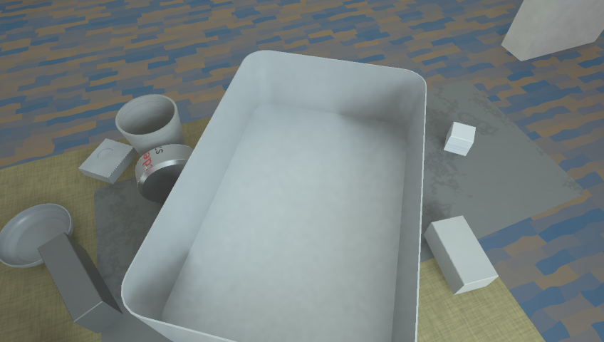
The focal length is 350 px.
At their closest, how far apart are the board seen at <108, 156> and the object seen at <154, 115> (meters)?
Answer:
0.026 m
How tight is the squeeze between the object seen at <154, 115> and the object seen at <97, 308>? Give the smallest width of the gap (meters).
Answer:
0.127 m
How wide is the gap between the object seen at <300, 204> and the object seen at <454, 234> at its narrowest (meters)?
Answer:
0.029 m
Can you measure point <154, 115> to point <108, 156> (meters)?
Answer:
0.100 m
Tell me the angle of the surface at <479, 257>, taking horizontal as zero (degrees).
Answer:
0 deg
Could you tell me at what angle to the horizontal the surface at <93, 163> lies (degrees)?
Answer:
0 deg
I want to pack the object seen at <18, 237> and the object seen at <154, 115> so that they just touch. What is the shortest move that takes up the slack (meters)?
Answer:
0.112 m
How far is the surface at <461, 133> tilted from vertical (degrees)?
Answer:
90 deg
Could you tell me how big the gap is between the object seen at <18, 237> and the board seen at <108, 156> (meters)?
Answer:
0.060 m
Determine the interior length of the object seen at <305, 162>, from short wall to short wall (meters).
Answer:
0.382 m
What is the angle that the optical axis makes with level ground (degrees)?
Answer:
53 deg
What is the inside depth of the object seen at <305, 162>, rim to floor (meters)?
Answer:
0.104 m
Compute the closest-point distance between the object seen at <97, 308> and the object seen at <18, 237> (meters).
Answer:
0.007 m
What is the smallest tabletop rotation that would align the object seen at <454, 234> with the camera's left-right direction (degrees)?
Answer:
76 deg
